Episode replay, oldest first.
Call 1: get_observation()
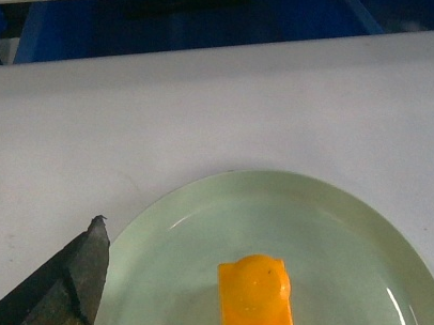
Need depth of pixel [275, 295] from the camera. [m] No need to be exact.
It's 0.17 m away.
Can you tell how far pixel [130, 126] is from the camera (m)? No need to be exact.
Depth: 0.29 m.
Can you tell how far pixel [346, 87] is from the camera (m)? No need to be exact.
Depth: 0.32 m.
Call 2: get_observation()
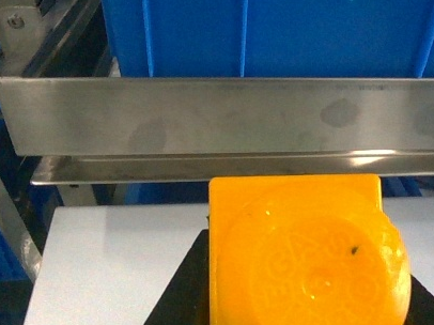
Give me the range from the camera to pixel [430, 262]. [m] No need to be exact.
That's 0.41 m.
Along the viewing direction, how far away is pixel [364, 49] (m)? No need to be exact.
Estimated at 0.31 m.
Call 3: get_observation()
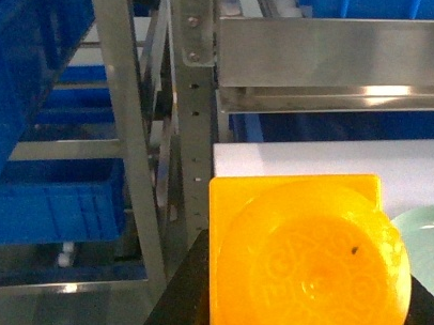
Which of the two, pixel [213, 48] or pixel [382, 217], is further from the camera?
Pixel [213, 48] is deeper.
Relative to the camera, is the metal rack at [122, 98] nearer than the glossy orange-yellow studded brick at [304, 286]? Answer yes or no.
No.
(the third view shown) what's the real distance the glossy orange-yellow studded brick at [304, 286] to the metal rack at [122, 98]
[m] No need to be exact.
~0.53 m
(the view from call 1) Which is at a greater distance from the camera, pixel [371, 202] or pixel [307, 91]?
Pixel [307, 91], I'd say.
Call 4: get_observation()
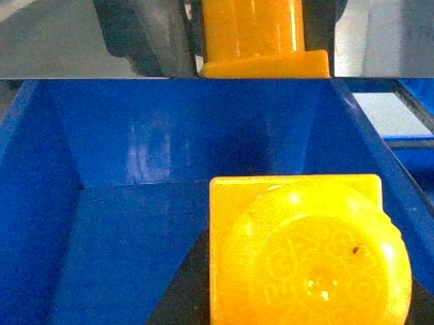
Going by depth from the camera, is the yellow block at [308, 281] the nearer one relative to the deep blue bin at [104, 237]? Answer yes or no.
Yes.
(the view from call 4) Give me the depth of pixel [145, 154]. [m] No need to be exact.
Somewhere near 0.57 m.
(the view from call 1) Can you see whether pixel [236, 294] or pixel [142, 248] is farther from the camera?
Pixel [142, 248] is further.
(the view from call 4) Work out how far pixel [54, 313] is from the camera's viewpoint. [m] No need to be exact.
Maybe 0.46 m.
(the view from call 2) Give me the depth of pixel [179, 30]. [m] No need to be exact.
Roughly 0.30 m from the viewpoint.
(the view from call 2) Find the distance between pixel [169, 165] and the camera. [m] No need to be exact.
Approximately 0.37 m.
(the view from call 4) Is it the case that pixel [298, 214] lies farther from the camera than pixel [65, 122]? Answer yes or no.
No.
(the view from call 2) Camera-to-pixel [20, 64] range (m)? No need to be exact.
About 0.34 m.
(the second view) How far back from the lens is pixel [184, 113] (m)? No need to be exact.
0.33 m or so.
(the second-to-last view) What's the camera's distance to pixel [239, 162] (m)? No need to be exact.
Looks like 0.52 m.
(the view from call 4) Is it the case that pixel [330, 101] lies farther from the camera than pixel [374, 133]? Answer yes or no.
Yes.
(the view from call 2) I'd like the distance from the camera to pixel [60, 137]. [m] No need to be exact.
It's roughly 0.34 m from the lens.
